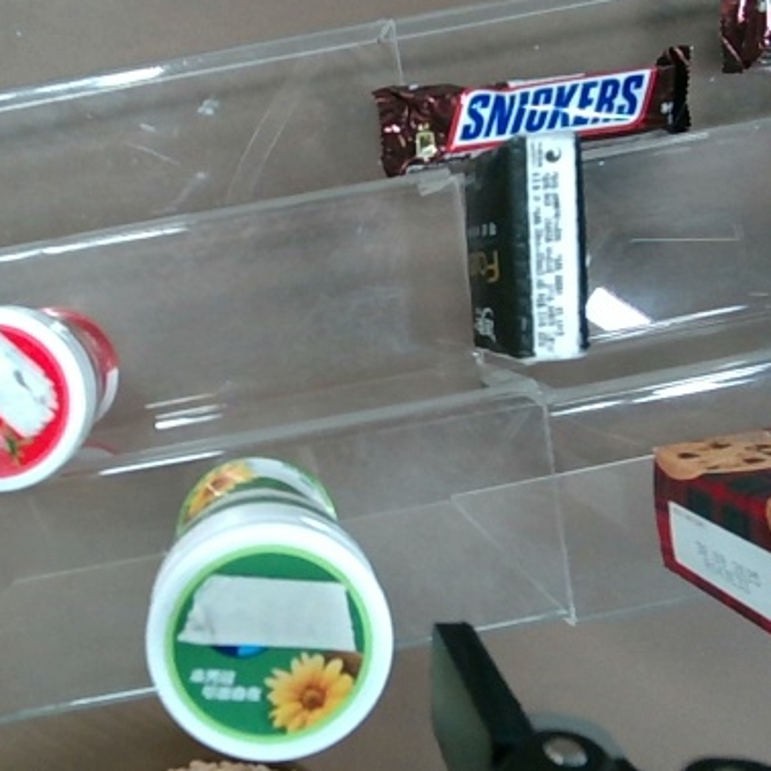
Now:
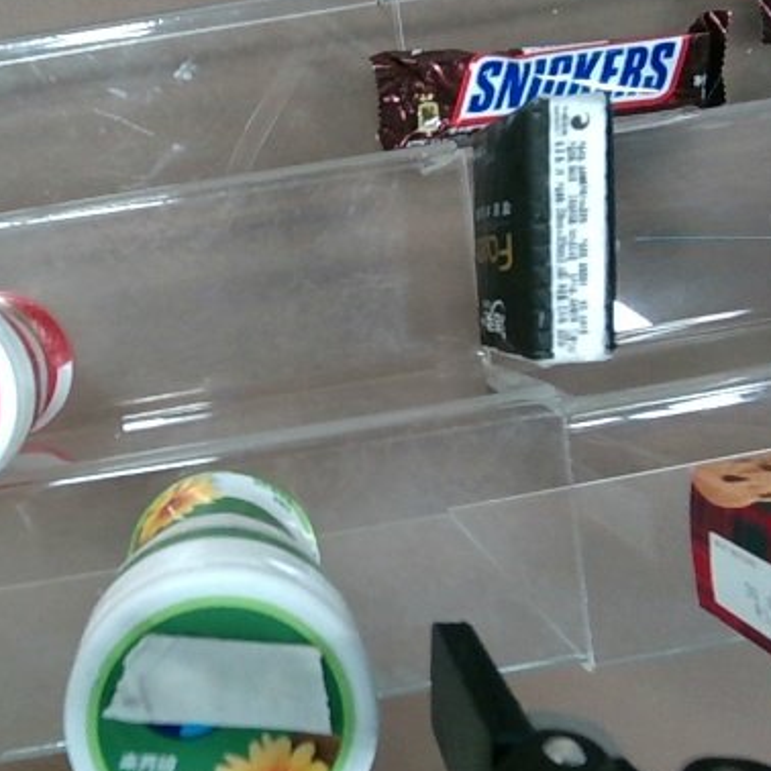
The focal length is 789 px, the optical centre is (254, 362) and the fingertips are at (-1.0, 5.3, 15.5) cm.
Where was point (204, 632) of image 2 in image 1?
[255, 572]
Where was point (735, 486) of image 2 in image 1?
[688, 461]
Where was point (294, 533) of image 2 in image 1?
[319, 504]
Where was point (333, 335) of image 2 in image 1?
[345, 340]
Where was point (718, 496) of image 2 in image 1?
[675, 470]
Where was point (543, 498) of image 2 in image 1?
[532, 482]
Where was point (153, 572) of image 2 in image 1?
[212, 529]
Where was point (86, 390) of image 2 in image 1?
[130, 392]
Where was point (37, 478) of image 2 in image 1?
[91, 468]
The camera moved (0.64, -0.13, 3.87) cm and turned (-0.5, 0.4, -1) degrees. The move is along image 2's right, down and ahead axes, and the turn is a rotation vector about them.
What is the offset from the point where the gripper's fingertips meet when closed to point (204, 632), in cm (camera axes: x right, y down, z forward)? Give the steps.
Match in image 1: (255, 572)
Lens distortion: small
Corrected for the turn = (255, 572) rotated by (0.5, -0.4, 1) degrees = (246, 565)
Parallax in y = 565 − 632 = -67 px
Pixels from centre = 565 − 362 = 203 px
Depth = (focal length × move down − pixels from centre × move ahead) / parallax = (789 × (-0.13) − 203 × 3.87) / (-67) = (-102.57 − 785.61) / (-67) = -888.18 / (-67) = 13.3 cm
Right of the camera = (x − centre x) × depth / focal length = (204 − 254) × 13.3 / 789 = -0.8 cm
Down from the camera = (y − centre y) × depth / focal length = (632 − 362) × 13.3 / 789 = 4.6 cm
From the fingertips = (right, down, depth) − fingertips = (-0.8, 4.6, 13.3) − (-1.0, 5.3, 15.5) = (0.2, -0.7, -2.2) cm
If I closed now, would that point be between the fingertips? maybe
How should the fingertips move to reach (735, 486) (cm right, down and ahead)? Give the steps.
Match in image 1: (688, 461)
Lens distortion: small
Corrected for the turn = (688, 461) rotated by (0.5, -0.4, 1) degrees = (679, 461)
Parallax in x = 679 − 735 = -56 px
Pixels from centre = 679 − 254 = 425 px
Depth = (focal length × move right − pixels from centre × move ahead) / parallax = (789 × 0.64 − 425 × 3.87) / (-56) = (504.96 − 1644.75) / (-56) = -1139.79 / (-56) = 20.4 cm
Right of the camera ≈ 12.6 cm
Down from the camera ≈ 3.3 cm
From the fingertips = (right, down, depth) − fingertips = (12.6, 3.3, 20.4) − (-1.0, 5.3, 15.5) = (13.6, -2.0, 4.9) cm
If I closed now, would that point be between the fingertips? no
